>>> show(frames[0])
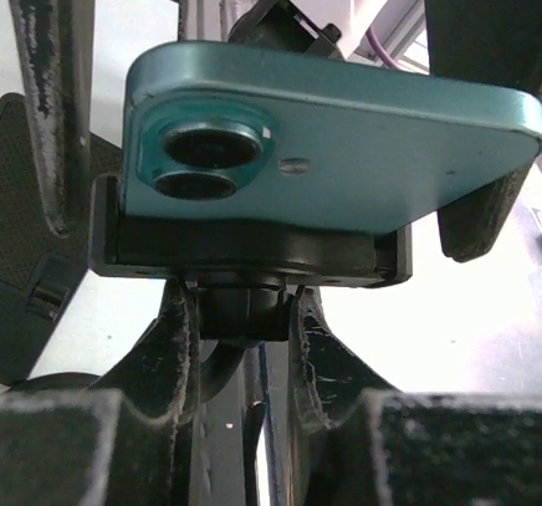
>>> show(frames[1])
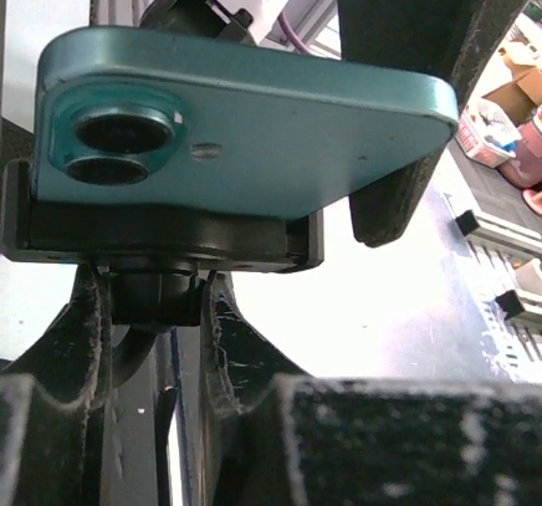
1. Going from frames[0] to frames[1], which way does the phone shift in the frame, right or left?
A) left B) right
A
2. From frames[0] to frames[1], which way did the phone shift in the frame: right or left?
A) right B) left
B
